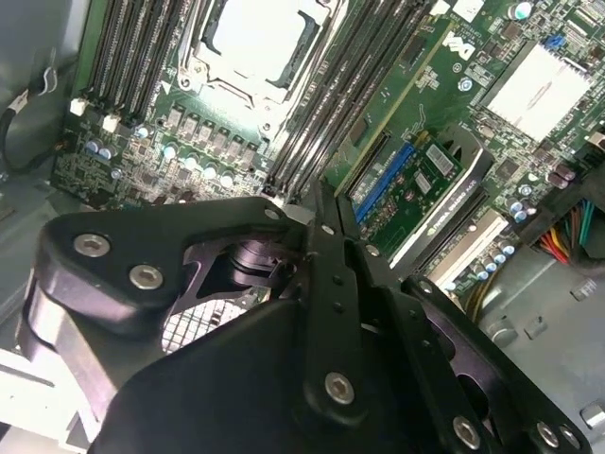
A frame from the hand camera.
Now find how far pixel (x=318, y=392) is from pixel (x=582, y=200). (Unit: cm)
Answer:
25.1
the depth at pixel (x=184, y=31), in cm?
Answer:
21.5
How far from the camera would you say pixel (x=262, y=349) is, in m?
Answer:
0.074
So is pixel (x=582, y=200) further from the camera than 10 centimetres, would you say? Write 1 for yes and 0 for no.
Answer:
1
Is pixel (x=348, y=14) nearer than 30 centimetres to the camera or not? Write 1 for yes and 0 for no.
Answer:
1
